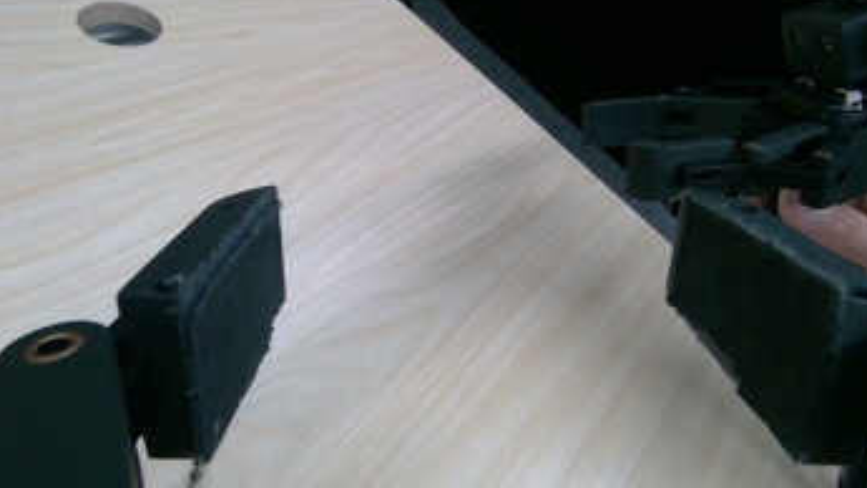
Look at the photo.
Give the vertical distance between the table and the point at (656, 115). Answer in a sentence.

It's 12.4 cm up.

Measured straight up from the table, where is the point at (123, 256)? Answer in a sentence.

Its height is 0.0 cm.

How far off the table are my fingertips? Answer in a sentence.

The tips are 17.2 cm up.

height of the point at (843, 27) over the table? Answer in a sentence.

It's 20.4 cm up.

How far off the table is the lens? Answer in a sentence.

The camera is at 25.0 cm.

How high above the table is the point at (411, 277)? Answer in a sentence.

It's 0.0 cm up.

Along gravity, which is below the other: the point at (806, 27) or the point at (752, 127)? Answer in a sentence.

It's the point at (752, 127).

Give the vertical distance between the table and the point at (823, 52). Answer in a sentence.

Its height is 19.1 cm.

